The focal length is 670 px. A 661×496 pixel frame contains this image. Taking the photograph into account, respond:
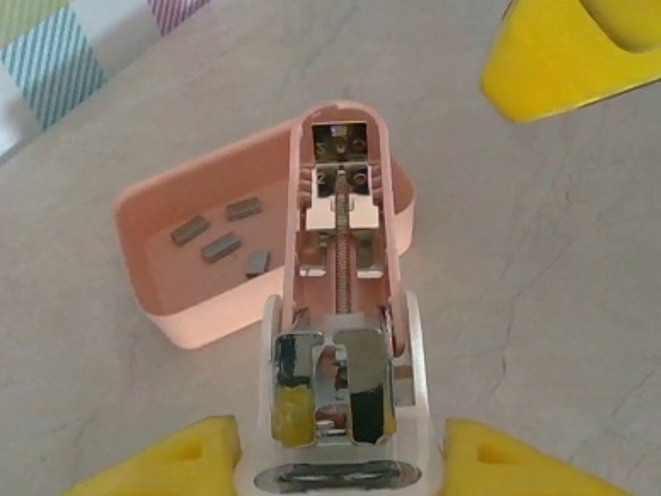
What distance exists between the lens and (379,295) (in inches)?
5.01

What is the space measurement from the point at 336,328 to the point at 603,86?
0.332 ft

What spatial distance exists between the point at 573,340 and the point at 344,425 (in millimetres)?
313

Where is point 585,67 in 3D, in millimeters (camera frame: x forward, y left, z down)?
(165, -64, -46)

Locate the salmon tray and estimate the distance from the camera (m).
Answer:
(169, 297), 0.446 m

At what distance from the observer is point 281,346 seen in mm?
100

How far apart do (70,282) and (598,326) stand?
34.9 centimetres

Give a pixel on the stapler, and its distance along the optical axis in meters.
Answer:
[346,297], 0.127 meters

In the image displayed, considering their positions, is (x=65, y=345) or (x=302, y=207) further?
(x=65, y=345)

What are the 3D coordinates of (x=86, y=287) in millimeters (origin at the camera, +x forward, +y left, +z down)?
(470, 170, 27)

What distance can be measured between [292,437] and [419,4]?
64.0cm

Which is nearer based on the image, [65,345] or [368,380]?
[368,380]

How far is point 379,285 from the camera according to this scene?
0.129 metres

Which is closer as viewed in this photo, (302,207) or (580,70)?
(302,207)

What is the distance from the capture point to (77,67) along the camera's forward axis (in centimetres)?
64.6

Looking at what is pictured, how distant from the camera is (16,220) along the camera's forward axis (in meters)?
0.535

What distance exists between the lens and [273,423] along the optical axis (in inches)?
3.42

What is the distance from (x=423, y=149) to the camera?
0.505m

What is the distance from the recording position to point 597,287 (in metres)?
0.392
